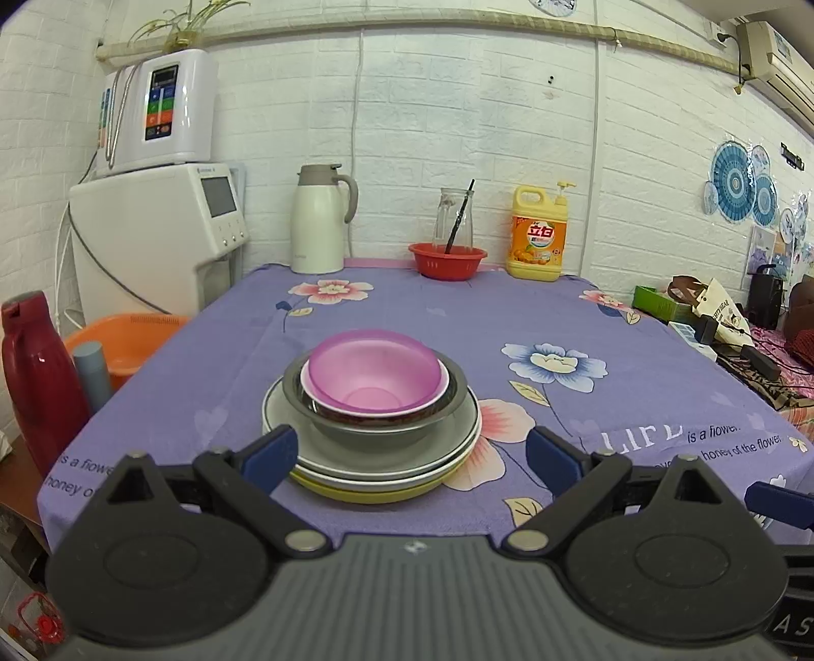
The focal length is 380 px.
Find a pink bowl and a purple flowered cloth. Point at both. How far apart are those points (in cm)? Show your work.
Pink bowl: at (374, 374), depth ≈ 31.9 cm
Purple flowered cloth: at (508, 316), depth ≈ 64.0 cm
Offset across the image ≈ 20.2 cm
Depth offset = 64.0 − 31.9 = 32.1 cm
Total distance = √(offset across the image² + depth offset²) = √(20.2² + 32.1²) = 37.9 cm
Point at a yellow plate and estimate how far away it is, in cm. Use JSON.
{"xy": [366, 496], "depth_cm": 23.3}
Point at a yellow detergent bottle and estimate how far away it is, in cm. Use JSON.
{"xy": [538, 234], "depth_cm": 88.1}
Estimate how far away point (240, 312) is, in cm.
57.9
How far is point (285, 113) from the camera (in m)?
0.81
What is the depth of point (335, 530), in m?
0.22
